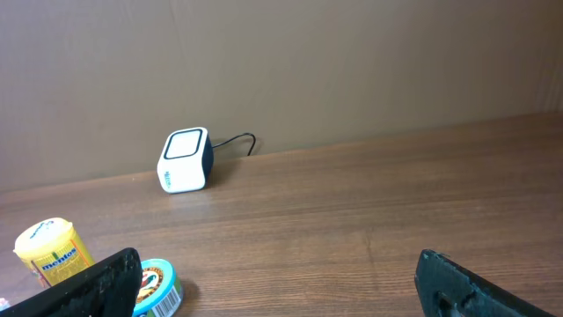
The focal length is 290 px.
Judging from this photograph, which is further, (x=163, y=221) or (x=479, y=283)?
(x=163, y=221)

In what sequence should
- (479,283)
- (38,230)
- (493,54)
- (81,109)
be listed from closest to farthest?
(479,283)
(38,230)
(493,54)
(81,109)

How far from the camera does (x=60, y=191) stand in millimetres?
660

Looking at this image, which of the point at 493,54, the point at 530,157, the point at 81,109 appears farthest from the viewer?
the point at 81,109

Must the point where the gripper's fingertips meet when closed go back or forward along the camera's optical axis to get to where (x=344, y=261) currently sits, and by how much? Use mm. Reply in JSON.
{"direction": "forward", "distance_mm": 230}

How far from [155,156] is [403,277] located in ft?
1.905

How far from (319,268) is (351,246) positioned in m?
0.049

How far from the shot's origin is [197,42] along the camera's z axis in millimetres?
559

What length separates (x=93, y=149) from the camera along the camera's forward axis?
0.672 metres

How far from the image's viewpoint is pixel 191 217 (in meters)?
0.464

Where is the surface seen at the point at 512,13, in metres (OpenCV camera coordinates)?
(0.419, -0.258, 0.507)

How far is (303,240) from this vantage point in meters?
0.368

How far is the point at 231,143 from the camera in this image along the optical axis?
0.649 m

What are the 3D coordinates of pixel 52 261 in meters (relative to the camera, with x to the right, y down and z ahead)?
(-0.254, 0.116, 0.317)

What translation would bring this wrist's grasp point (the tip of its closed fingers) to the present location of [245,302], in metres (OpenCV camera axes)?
(-0.035, 0.118, 0.206)

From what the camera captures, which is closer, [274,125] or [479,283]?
[479,283]

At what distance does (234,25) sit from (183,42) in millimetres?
108

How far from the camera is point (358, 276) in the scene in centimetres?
30.4

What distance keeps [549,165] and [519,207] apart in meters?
0.129

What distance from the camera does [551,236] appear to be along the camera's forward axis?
0.304 metres

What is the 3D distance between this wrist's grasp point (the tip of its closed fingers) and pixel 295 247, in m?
0.276

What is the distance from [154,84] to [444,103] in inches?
23.83

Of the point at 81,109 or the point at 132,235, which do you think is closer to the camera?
the point at 132,235

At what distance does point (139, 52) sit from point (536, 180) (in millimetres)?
706

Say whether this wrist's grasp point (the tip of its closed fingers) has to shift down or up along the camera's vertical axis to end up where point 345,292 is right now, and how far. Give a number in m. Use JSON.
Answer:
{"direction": "down", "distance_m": 0.103}

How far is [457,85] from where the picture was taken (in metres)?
0.565

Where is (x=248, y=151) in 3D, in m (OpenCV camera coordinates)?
(-0.069, -0.016, 0.654)
